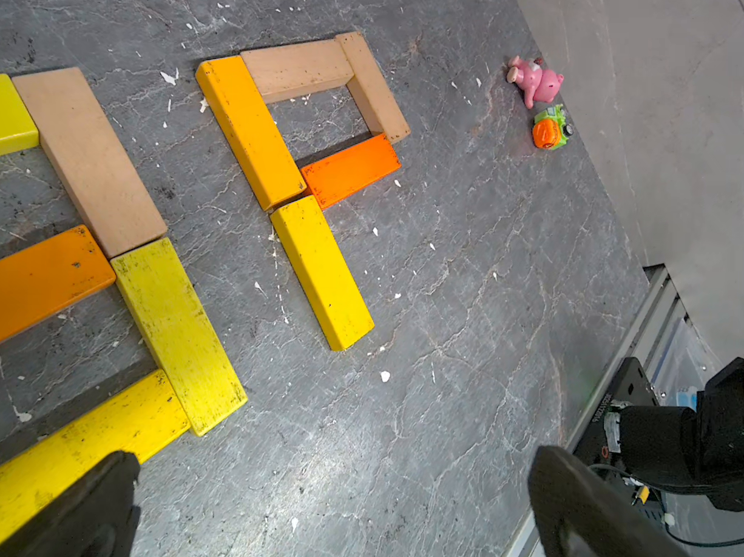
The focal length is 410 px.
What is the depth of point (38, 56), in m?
0.208
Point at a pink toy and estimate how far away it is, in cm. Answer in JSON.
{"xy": [537, 80], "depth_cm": 47.3}
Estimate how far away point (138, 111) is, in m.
0.229
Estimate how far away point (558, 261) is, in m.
0.438
